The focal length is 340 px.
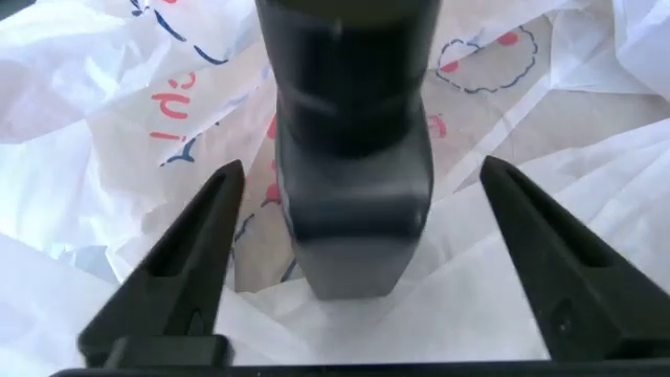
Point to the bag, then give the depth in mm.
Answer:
(157, 94), 142 mm

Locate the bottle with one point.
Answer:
(351, 157)

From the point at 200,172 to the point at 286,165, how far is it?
102 mm

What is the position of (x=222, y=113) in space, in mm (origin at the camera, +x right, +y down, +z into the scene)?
(-55, -36, 165)

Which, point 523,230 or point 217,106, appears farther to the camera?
point 217,106

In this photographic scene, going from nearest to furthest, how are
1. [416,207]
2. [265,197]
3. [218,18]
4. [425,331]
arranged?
[416,207]
[218,18]
[425,331]
[265,197]

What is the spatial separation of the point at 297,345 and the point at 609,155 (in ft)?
0.58

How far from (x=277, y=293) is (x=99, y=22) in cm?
12.1

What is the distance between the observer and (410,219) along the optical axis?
7.3 centimetres

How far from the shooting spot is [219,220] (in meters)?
0.10

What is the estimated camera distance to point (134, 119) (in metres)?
0.14

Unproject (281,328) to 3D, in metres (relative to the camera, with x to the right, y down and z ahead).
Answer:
(-0.023, 0.061, 0.147)

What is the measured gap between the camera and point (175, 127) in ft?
0.50

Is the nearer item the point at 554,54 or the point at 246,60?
the point at 246,60

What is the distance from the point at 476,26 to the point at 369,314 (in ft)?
0.57

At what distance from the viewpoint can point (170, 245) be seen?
85 mm

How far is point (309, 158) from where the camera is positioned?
0.08 meters

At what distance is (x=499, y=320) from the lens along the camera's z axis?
0.440 feet

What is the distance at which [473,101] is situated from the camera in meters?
0.20
